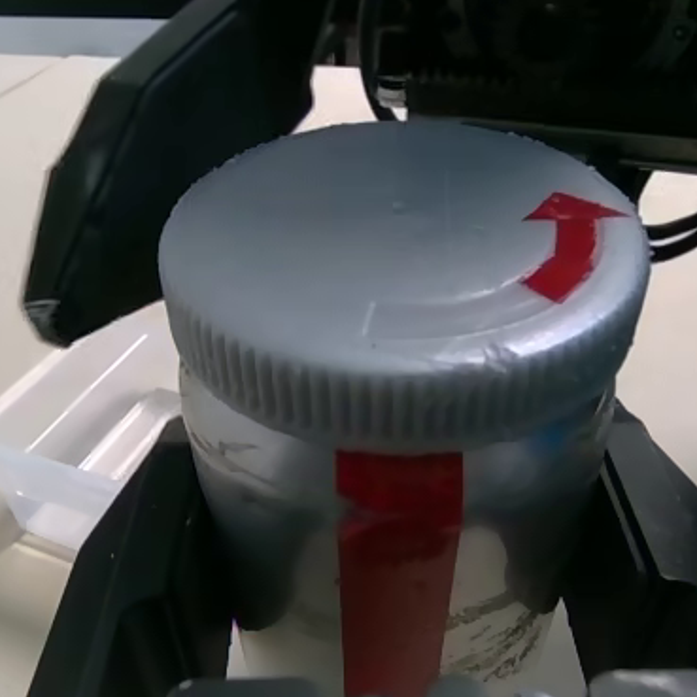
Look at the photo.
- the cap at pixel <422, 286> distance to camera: 71 mm
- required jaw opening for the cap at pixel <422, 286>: 49 mm
